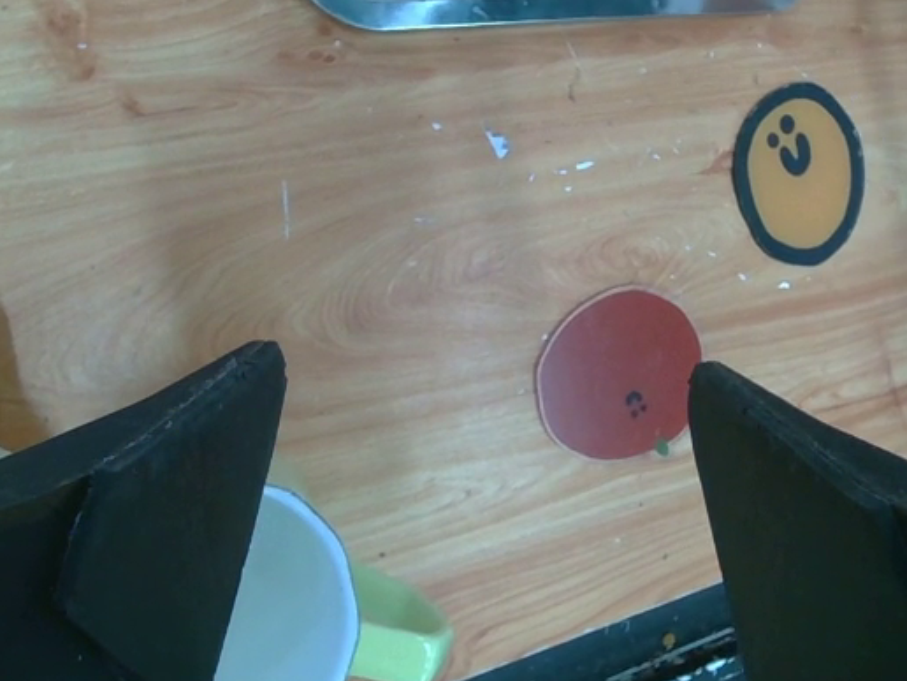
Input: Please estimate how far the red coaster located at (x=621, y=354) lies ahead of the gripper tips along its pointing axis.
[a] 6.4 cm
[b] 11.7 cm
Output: b
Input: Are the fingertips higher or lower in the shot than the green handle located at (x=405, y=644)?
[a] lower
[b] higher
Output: b
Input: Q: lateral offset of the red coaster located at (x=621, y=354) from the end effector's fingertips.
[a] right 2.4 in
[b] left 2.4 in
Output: a
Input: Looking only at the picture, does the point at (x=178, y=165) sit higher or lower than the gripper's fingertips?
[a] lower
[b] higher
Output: b
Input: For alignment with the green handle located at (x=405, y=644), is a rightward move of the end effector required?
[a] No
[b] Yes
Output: a
